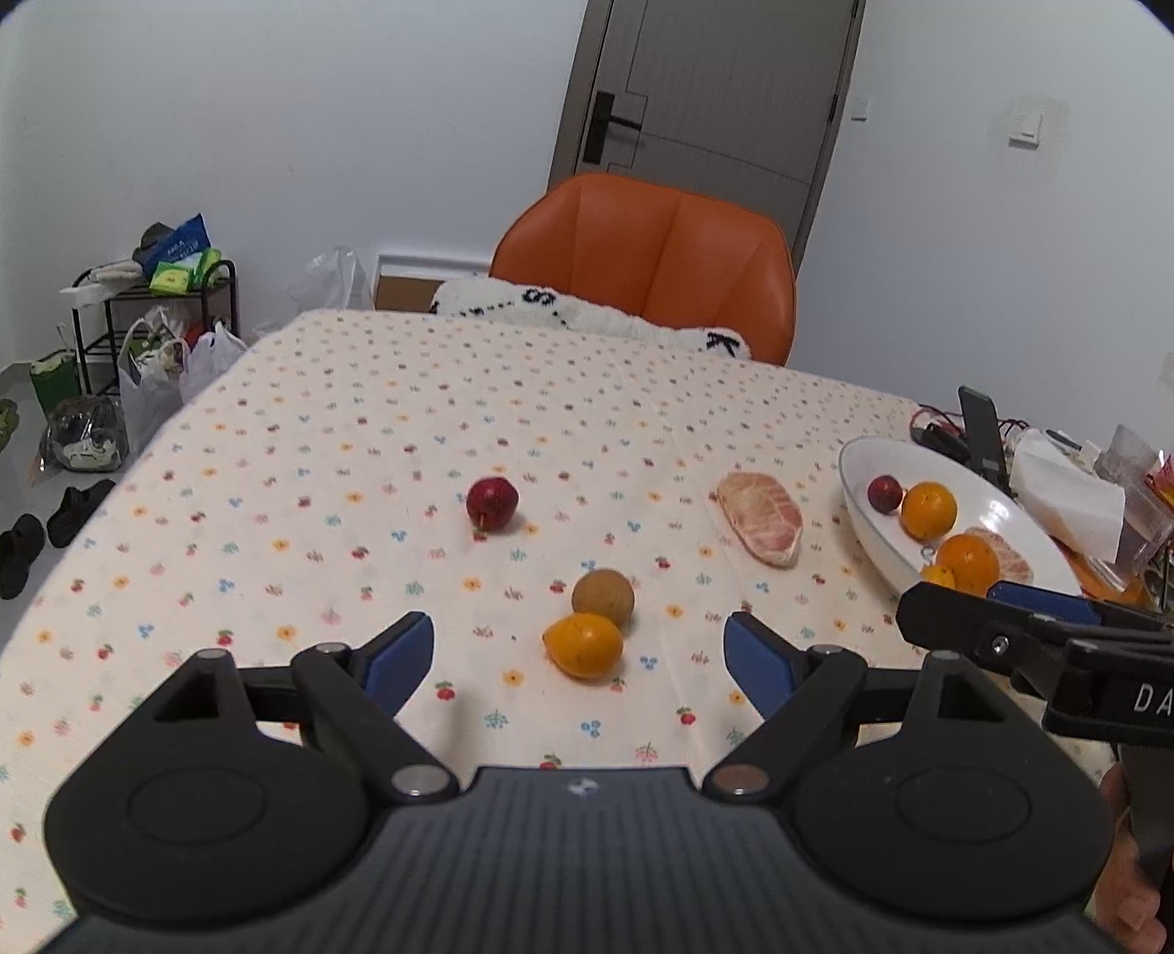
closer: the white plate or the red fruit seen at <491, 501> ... the red fruit
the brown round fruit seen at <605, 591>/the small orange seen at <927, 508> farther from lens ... the small orange
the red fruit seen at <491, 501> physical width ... 2.4 cm
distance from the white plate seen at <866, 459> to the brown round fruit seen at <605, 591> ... 23.5 cm
